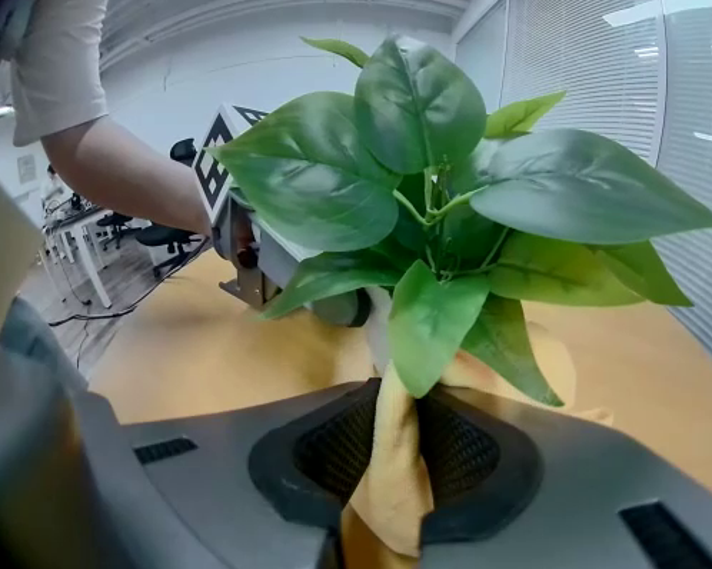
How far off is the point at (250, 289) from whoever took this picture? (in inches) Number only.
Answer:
7.3
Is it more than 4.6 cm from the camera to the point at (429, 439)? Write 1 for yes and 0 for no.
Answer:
1
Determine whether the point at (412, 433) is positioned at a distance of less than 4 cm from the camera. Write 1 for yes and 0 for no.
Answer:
0
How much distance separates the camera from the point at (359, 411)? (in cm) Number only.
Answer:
8.7
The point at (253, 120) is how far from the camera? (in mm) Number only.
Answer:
135
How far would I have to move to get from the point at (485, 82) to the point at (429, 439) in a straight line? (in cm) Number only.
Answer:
215.6
